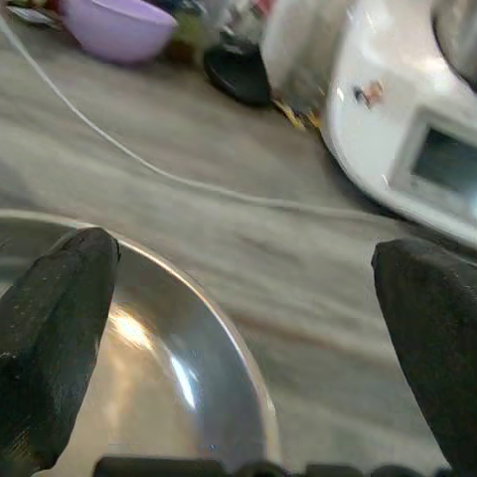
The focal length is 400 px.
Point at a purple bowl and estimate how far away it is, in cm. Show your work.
Location: (127, 32)
Edges: (72, 31), (172, 31)
Apparent size = 172 - 72 = 100 px
Physical size ~ 11.2 cm
Depth = focal length * physical size / apparent size = 400 * 11.2 / 100 = 44.8 cm
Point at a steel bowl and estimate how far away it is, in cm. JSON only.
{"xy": [178, 388], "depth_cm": 15.4}
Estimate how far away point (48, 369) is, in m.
0.064
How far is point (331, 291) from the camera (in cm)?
25.9
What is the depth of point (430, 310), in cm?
7.7
